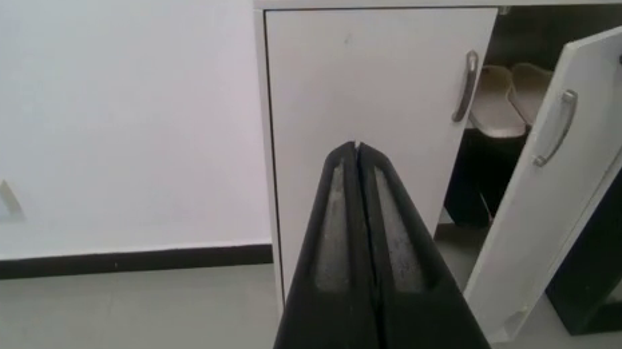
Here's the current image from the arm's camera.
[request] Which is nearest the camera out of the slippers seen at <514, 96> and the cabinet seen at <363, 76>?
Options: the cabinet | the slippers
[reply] the cabinet
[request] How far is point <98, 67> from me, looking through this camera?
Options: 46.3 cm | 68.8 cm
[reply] 68.8 cm
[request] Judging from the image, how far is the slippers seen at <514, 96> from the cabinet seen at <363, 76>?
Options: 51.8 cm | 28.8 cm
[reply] 28.8 cm
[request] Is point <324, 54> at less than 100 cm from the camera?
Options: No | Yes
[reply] Yes
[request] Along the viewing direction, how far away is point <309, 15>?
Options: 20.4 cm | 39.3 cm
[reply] 39.3 cm
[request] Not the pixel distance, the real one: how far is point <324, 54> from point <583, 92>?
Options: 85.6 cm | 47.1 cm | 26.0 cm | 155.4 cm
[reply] 26.0 cm
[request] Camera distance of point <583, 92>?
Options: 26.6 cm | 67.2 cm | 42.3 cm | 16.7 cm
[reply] 42.3 cm
